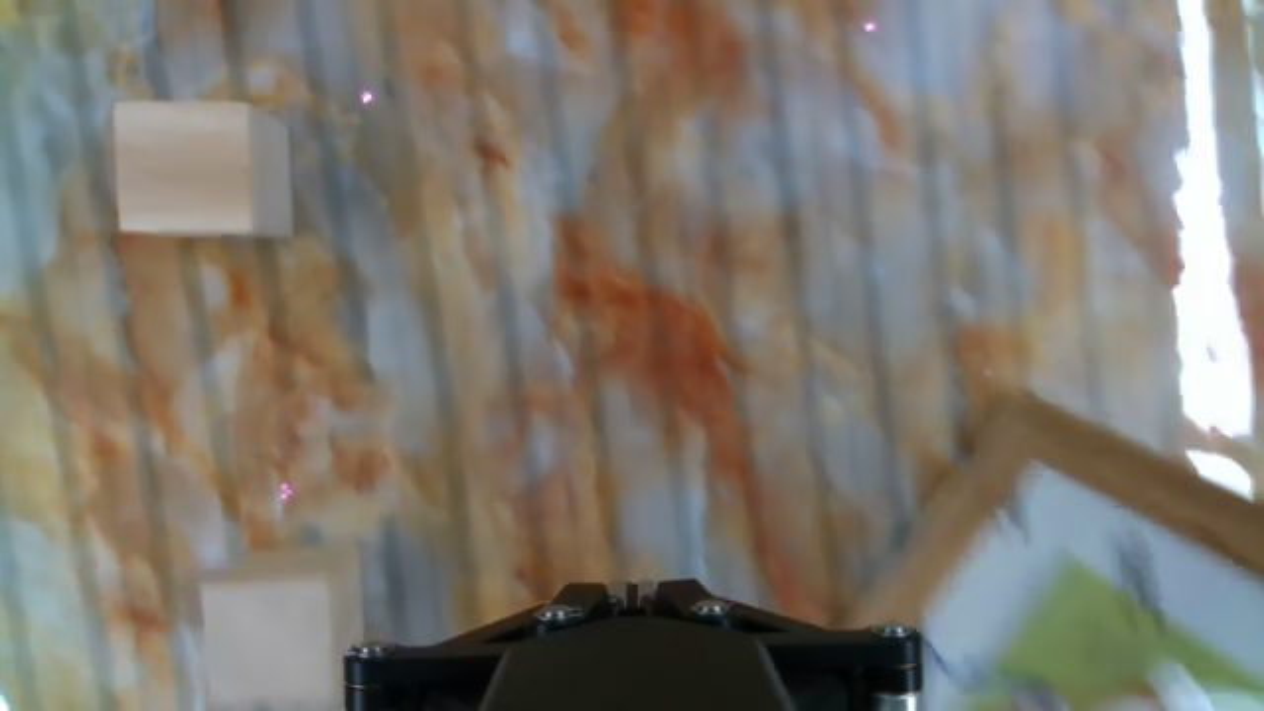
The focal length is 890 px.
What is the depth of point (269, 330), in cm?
47.9
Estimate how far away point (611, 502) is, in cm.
49.6
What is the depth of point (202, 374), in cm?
47.9
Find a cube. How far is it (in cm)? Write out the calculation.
Pixel: (200, 149)
Edges: (202, 101), (202, 236)
Apparent span = 236 - 101 = 135 px
Actual span ≈ 6.1 cm
Distance = focal length · actual span / apparent span = 890 · 6.1 / 135 = 40.2 cm
